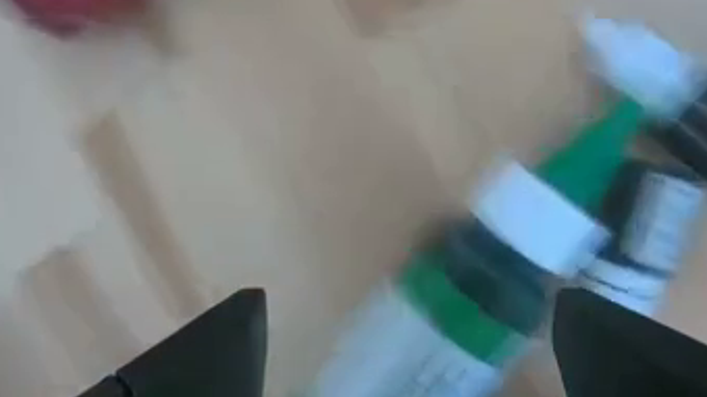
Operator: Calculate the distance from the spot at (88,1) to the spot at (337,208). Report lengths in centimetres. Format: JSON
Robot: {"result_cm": 8.5}
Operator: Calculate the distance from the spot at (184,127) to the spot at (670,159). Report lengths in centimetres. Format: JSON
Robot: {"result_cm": 12.6}
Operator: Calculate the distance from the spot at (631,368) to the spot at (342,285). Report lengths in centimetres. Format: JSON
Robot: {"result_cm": 10.9}
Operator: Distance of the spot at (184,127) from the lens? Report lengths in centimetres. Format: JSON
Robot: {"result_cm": 19.1}
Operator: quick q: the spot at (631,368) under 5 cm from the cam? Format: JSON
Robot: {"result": false}
